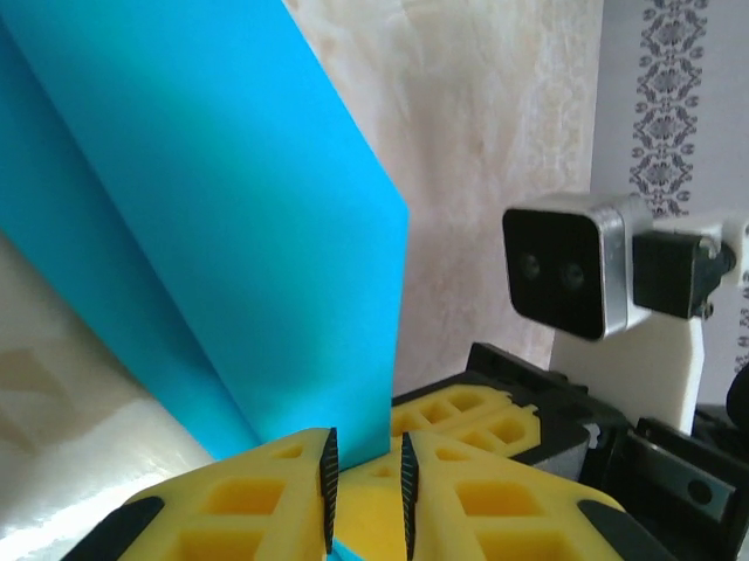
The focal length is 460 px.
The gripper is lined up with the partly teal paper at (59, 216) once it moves 6 cm to the left and 5 cm up.
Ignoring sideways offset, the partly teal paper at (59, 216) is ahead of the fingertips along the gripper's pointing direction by 1 cm.
